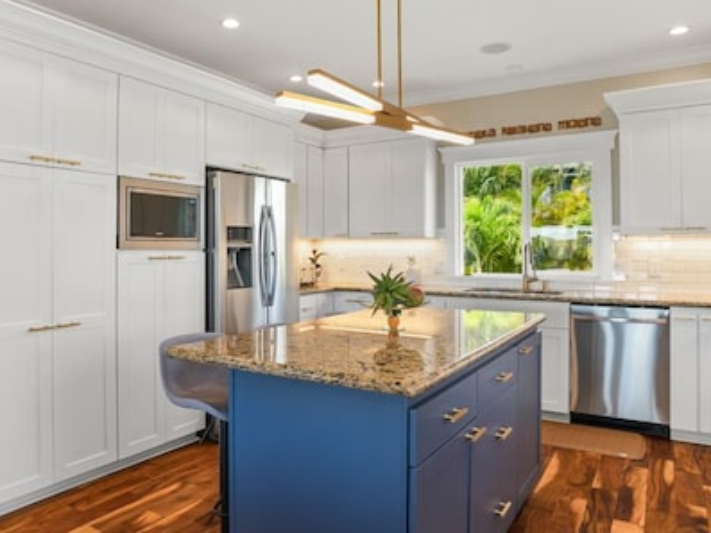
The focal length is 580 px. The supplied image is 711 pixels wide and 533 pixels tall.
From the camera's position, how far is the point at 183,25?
12.5 ft

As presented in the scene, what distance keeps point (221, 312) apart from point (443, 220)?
252 cm

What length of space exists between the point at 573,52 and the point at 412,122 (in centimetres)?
242

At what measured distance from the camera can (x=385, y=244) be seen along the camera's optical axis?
19.6ft

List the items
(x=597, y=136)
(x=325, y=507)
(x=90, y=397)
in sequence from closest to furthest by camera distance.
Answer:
(x=325, y=507) < (x=90, y=397) < (x=597, y=136)

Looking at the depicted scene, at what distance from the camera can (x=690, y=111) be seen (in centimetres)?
435

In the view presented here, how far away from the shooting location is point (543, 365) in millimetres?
4597

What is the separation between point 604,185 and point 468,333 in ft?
9.77

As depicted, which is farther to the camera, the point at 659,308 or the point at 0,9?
the point at 659,308

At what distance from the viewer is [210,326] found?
3.96 m

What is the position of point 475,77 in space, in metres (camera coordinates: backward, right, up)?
(-5.13, 1.04, 1.66)

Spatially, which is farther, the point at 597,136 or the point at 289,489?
the point at 597,136

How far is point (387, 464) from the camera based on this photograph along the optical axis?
1659 mm

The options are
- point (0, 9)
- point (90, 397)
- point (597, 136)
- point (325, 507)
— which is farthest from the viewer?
point (597, 136)

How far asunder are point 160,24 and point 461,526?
3499 millimetres

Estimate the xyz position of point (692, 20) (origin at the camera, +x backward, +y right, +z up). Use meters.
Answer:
(-3.95, 2.20, 1.62)

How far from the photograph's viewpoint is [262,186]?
429cm

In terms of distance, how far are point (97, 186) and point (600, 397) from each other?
376 centimetres

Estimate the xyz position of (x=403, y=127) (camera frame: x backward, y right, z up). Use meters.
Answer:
(-2.75, 0.22, 0.66)

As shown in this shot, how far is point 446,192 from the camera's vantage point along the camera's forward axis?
5.50 metres

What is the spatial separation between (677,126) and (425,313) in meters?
2.60

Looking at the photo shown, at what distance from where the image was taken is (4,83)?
2709 millimetres

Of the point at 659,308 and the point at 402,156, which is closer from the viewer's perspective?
the point at 659,308
